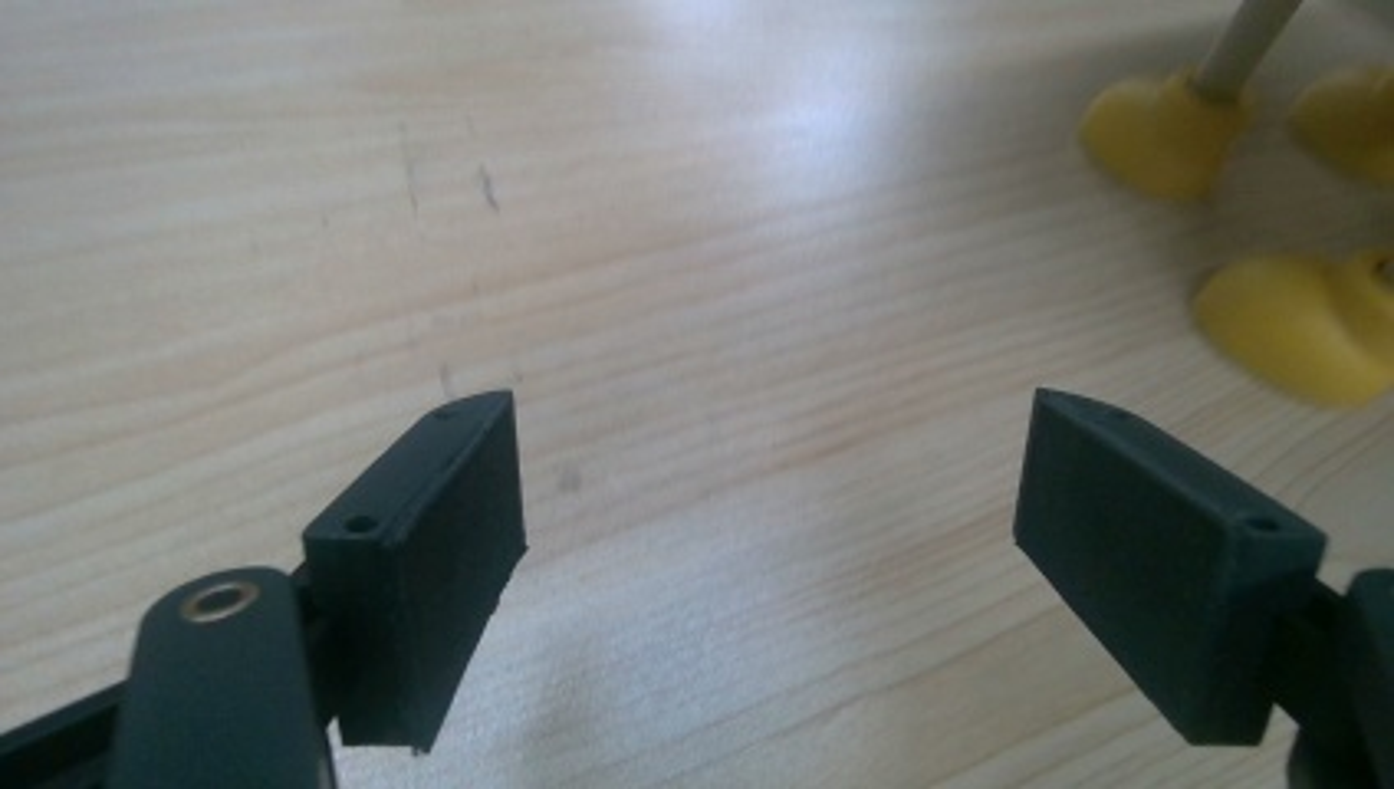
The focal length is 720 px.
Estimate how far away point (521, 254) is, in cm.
19.3
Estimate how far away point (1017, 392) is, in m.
0.175
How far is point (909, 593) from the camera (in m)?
0.145
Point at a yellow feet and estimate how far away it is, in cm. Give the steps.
Location: (1293, 313)
Opposite edges: (1293, 258), (1293, 392)
Span in the image = 392 - 258 = 134 px
Physical span ≈ 3.4 cm
Distance = focal length · physical span / span in the image = 720 · 3.4 / 134 = 18.3 cm
